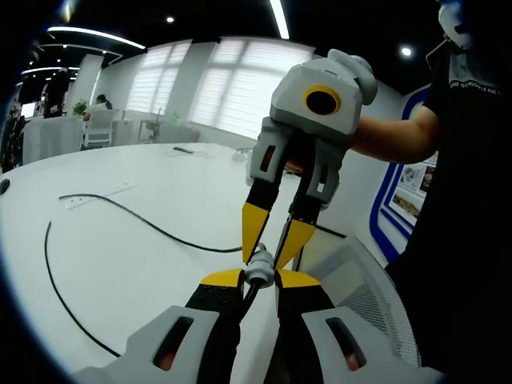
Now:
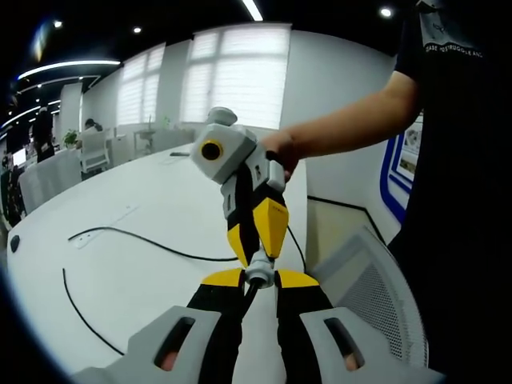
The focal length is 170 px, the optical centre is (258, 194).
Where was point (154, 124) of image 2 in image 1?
[163, 117]
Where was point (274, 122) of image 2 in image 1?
hidden
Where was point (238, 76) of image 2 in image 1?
[254, 88]
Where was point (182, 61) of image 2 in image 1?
[203, 61]
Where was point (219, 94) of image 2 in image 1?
[231, 102]
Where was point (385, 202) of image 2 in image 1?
[372, 235]
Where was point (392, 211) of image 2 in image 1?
[378, 244]
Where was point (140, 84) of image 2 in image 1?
[158, 74]
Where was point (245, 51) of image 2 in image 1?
[265, 65]
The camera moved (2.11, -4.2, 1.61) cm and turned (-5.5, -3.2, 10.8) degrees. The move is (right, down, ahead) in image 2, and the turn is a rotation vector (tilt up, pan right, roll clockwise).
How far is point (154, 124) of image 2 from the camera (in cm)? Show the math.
Match in image 1: (163, 117)
Lens distortion: too large to triangulate
Estimated depth ≈ 277.5 cm
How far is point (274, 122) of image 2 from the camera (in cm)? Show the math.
Match in image 1: hidden, so can't triangulate
Estimated depth ≈ 229.7 cm
